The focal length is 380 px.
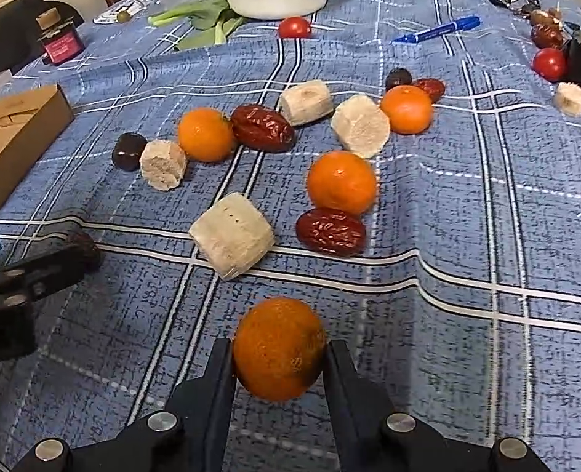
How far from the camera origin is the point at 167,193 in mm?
224

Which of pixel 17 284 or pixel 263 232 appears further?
pixel 263 232

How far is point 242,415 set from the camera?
0.13 m

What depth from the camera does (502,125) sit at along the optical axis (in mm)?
220

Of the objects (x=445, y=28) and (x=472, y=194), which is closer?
(x=472, y=194)

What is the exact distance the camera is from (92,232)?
215mm

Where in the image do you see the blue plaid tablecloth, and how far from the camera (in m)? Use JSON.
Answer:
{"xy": [557, 220], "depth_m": 0.167}

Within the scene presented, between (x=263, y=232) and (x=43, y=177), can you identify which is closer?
(x=263, y=232)

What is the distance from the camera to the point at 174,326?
166mm

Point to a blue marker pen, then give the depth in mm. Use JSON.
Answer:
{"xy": [437, 30], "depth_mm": 313}

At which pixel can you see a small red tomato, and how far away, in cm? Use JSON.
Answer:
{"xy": [294, 27], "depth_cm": 31.6}

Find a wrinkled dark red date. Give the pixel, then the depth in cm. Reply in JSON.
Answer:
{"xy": [331, 230], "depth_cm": 16.9}

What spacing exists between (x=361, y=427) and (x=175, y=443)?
0.04 meters

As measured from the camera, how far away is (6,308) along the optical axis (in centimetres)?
10.0

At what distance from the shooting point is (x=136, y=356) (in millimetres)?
158

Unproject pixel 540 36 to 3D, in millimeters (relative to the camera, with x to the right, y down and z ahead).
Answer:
(255, -205, 282)

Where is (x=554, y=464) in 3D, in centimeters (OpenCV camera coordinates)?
(10.3, 8.6, 9.9)

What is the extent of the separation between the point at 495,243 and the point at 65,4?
65.43 inches

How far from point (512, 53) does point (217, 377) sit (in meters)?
0.35

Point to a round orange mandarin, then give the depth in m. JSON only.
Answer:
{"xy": [279, 349], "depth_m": 0.104}

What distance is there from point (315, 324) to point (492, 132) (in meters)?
0.19

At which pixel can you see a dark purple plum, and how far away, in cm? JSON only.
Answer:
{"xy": [129, 150], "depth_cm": 23.5}

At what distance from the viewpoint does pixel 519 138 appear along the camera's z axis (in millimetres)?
210
